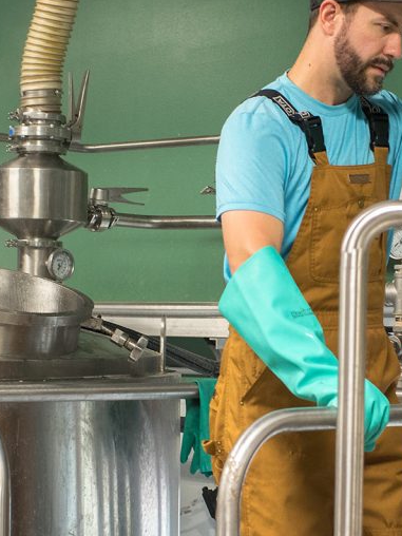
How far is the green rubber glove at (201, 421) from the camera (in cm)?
229.5
